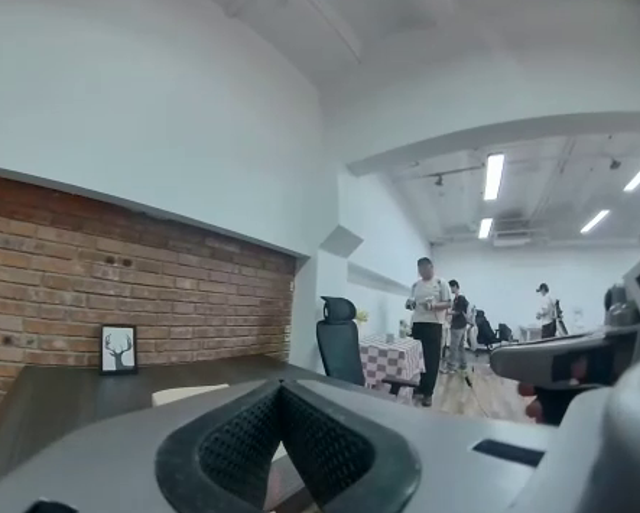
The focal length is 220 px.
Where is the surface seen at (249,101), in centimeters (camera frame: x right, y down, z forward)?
(-38.2, -94.2, 112.5)

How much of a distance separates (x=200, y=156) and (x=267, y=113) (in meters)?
0.647

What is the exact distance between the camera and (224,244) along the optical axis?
3.511ft

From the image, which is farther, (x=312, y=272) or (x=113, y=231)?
(x=312, y=272)

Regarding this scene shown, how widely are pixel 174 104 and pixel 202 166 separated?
1.094 ft

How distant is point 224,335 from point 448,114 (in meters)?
1.873

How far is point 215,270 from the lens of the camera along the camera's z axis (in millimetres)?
1014

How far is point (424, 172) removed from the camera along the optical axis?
320.1 centimetres

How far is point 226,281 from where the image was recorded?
1.056 m

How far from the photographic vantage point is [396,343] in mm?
1961

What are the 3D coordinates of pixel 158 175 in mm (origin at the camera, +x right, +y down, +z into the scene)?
(-618, -339, 688)

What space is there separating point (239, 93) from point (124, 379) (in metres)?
1.530

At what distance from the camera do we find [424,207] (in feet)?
14.290

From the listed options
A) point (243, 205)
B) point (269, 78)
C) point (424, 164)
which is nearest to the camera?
point (243, 205)

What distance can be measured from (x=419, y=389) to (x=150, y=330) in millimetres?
2840

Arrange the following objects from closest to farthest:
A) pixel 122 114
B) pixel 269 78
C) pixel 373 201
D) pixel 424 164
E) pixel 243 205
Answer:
1. pixel 122 114
2. pixel 243 205
3. pixel 269 78
4. pixel 373 201
5. pixel 424 164

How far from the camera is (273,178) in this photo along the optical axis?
1.232m

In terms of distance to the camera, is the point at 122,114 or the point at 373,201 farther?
the point at 373,201

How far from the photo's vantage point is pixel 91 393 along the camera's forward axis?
0.339 m

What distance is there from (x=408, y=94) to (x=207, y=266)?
5.759 feet

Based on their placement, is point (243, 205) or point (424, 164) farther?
point (424, 164)

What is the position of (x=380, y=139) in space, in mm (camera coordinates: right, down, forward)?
(441, -813, 1459)

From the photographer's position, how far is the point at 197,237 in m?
0.942
